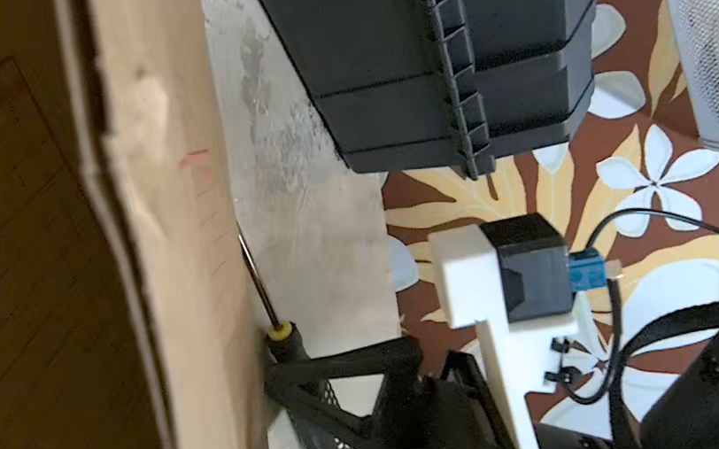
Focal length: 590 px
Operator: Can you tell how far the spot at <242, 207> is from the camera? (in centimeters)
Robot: 31.2 cm
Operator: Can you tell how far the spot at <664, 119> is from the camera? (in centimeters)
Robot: 63.8 cm
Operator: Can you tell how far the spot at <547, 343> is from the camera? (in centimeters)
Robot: 25.3 cm
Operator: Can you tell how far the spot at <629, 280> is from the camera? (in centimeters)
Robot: 66.9 cm
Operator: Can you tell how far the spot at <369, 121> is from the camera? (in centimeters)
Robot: 45.9 cm
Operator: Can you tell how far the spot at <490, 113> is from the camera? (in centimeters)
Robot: 44.8 cm
